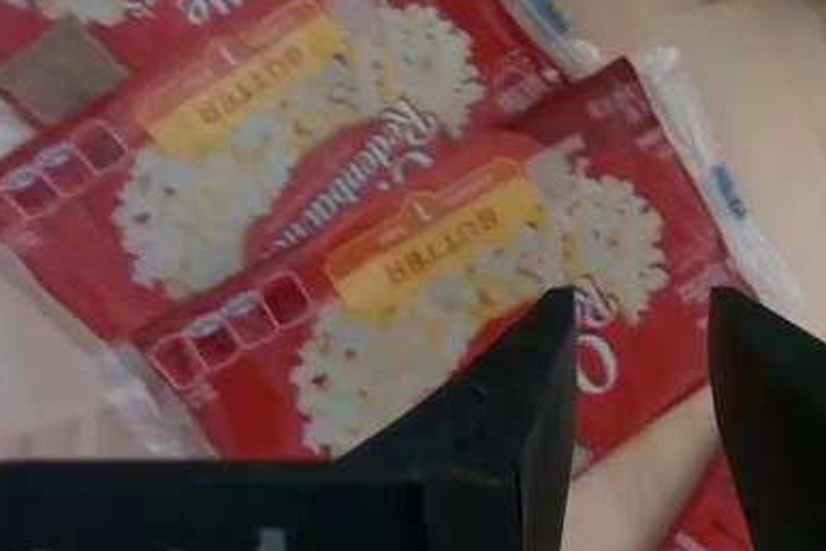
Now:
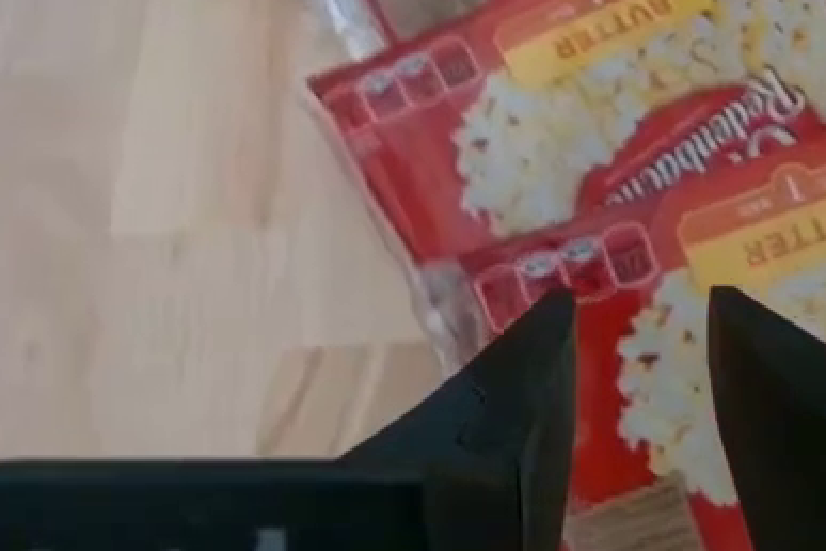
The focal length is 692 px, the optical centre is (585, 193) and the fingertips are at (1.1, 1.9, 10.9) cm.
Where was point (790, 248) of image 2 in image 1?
[426, 262]
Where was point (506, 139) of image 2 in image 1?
[166, 210]
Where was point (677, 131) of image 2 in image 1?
[328, 171]
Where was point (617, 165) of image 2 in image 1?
[277, 213]
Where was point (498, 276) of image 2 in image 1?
[169, 343]
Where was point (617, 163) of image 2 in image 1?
[277, 211]
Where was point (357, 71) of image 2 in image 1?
out of view
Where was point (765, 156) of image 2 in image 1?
[407, 180]
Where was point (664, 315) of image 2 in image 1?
[326, 342]
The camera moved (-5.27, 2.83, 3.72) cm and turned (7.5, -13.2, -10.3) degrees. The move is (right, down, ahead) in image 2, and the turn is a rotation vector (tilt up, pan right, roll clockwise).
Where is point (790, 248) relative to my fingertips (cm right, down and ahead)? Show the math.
Match in image 1: (426, 262)
Lens distortion: small
Corrected for the turn = (426, 262) rotated by (-7.5, 13.2, 10.3) degrees = (568, 337)
Parallax in x = 568 - 790 = -222 px
Pixels from centre = 568 - 585 = -17 px
Depth = (focal length * move right - pixels from centre * move ahead) / parallax = (692 * (-5.27) - (-17) * 3.72) / (-222) = (-3646.84 - (-63.24)) / (-222) = -3583.6 / (-222) = 16.1 cm
Right of the camera = (x - centre x) * depth / focal length = (790 - 585) * 16.1 / 692 = 4.8 cm
Down from the camera = (y - centre y) * depth / focal length = (248 - 193) * 16.1 / 692 = 1.3 cm
From the fingertips = (right, down, depth) - fingertips = (4.8, 1.3, 16.1) - (1.1, 1.9, 10.9) = (3.7, -0.6, 5.2) cm
Between the fingers? no
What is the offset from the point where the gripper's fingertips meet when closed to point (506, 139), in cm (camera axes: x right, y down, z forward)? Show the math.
Match in image 1: (166, 210)
Lens distortion: small
Corrected for the turn = (166, 210) rotated by (-7.5, 13.2, 10.3) degrees = (354, 240)
Parallax in x = 354 - 506 = -152 px
Pixels from centre = 354 - 585 = -231 px
Depth = (focal length * move right - pixels from centre * move ahead) / parallax = (692 * (-5.27) - (-231) * 3.72) / (-152) = (-3646.84 - (-859.32)) / (-152) = -2787.52 / (-152) = 18.3 cm
Right of the camera = (x - centre x) * depth / focal length = (506 - 585) * 18.3 / 692 = -2.1 cm
Down from the camera = (y - centre y) * depth / focal length = (139 - 193) * 18.3 / 692 = -1.4 cm
From the fingertips = (right, down, depth) - fingertips = (-2.1, -1.4, 18.3) - (1.1, 1.9, 10.9) = (-3.2, -3.3, 7.4) cm
Between the fingers? no
